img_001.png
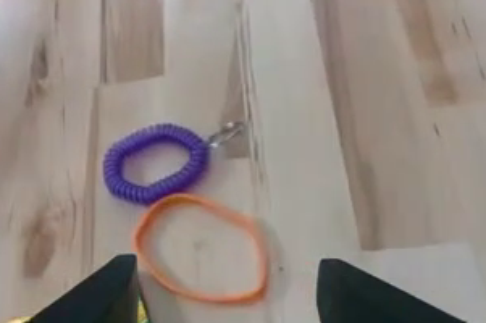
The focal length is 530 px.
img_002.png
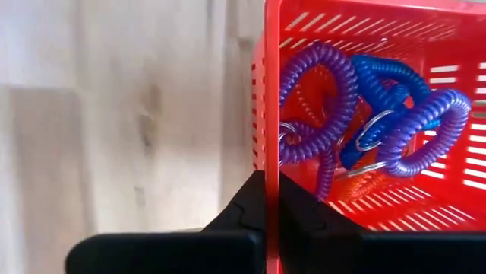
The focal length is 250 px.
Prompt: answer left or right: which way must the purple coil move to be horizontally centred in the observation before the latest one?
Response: right

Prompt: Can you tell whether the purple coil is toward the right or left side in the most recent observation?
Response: right

